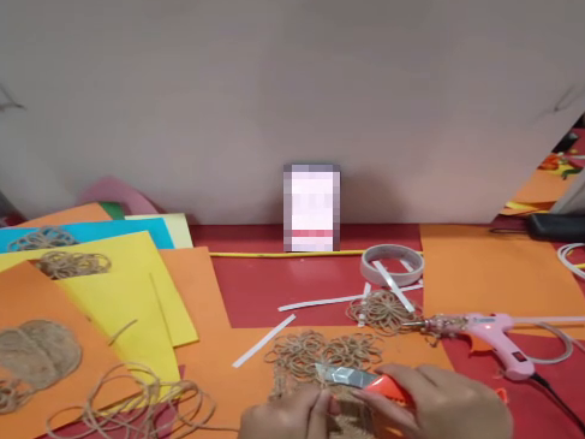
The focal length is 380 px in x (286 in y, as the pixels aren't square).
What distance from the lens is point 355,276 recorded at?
544mm

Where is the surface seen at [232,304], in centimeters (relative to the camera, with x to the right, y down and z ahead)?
(-7.7, 14.1, 46.7)

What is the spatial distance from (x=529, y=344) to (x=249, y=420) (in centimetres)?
35.1

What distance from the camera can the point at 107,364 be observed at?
0.36 meters

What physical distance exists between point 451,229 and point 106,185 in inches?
21.54

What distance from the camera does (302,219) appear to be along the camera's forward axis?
0.58m

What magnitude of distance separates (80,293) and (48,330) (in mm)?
61

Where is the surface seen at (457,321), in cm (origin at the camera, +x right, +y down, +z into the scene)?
(19.4, 15.4, 41.0)

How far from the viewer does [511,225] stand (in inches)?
26.17

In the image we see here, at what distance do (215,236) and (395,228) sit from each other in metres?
0.31

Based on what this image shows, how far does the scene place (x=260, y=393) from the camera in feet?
1.13

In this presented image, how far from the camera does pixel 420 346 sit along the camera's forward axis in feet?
1.33

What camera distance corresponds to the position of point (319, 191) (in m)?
0.57

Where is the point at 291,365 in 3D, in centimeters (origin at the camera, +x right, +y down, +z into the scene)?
(-0.1, 20.6, 37.2)

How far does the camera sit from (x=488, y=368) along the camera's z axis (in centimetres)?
36.7

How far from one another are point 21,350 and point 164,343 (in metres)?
0.14

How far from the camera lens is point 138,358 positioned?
378mm

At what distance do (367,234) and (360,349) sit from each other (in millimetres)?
315
